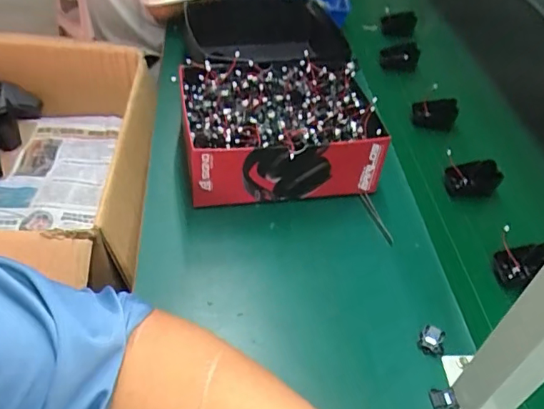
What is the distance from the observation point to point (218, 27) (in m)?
0.88

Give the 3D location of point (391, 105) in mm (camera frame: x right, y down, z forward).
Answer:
(192, -159, 809)

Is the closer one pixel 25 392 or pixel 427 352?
pixel 25 392

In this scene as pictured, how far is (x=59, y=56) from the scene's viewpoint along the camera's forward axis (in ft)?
2.36

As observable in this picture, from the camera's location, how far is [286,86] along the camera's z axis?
0.65 m

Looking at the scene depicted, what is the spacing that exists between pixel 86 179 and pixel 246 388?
50.8cm

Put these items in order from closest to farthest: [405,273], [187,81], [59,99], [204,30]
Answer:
[405,273] < [187,81] < [59,99] < [204,30]

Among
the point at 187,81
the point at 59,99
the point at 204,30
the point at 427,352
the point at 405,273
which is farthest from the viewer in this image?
the point at 204,30

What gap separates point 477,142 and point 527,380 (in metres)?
0.39

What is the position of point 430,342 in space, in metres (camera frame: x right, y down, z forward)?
(0.158, 0.138, 0.502)

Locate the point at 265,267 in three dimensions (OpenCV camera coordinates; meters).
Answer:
(-0.007, 0.071, 0.566)

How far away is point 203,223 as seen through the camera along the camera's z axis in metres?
0.60

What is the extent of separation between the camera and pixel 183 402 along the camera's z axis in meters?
0.29

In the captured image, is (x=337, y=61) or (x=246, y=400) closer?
(x=246, y=400)

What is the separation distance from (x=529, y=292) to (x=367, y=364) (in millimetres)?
187

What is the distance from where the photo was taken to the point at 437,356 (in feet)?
1.64

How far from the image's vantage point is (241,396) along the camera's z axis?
283 mm

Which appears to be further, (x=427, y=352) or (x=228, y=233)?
(x=228, y=233)

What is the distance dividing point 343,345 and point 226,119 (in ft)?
0.93

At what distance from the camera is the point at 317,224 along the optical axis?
61.7 cm

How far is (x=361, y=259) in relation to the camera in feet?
1.93

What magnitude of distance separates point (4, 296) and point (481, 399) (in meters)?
0.37

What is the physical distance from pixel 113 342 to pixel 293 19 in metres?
0.77
